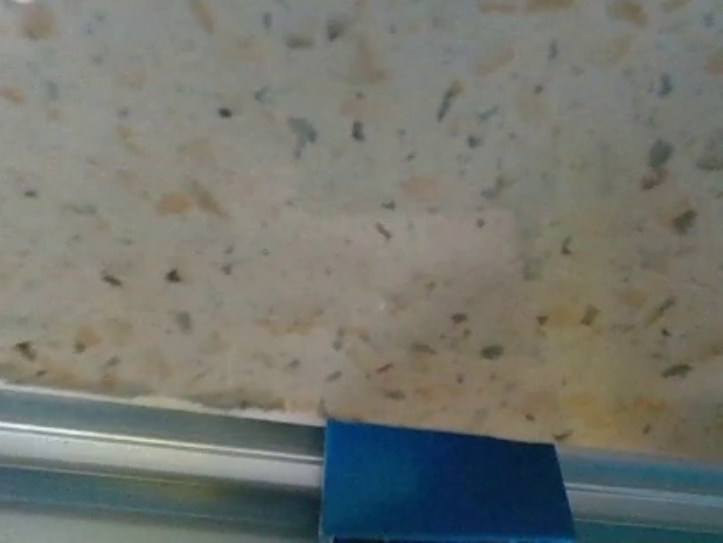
Q: Compute the depth of the spot at x=16, y=344 in camera coordinates.
[A] 4.0cm [B] 2.3cm [C] 6.8cm
A: C
Q: Relative to the camera, is the spot at x=195, y=74 farther off than the spot at x=300, y=396?
[A] No [B] Yes
A: A
Q: Does the camera see the spot at x=23, y=116 from a shorter distance than the spot at x=0, y=498?
[A] Yes [B] No
A: A
Q: What depth does the camera see the spot at x=692, y=377 at?
[A] 25.4cm [B] 7.1cm [C] 47.8cm [D] 13.5cm
A: B
Q: Tell me the distance from the camera to the spot at x=597, y=433.
[A] 7.8cm [B] 4.1cm
A: A
Q: Can you measure the spot at x=692, y=377 to the spot at x=0, y=498?
[A] 5.4cm [B] 19.1cm [C] 10.2cm [D] 35.9cm
A: C
